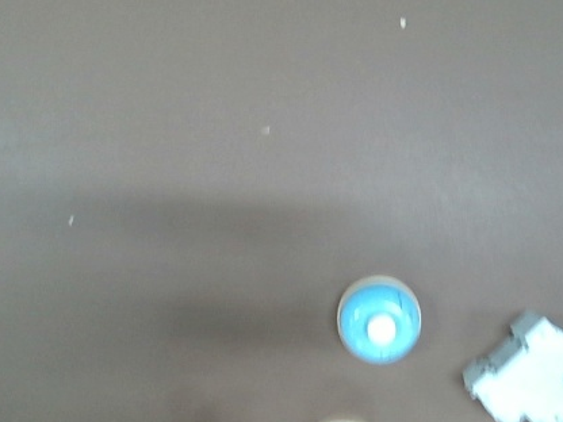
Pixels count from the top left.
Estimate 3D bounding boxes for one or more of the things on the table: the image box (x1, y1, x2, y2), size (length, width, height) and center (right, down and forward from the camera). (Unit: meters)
blue push button: [337, 276, 421, 364]; [0.061, 0.059, 0.038]; [0.072, 0.080, 0.380] m

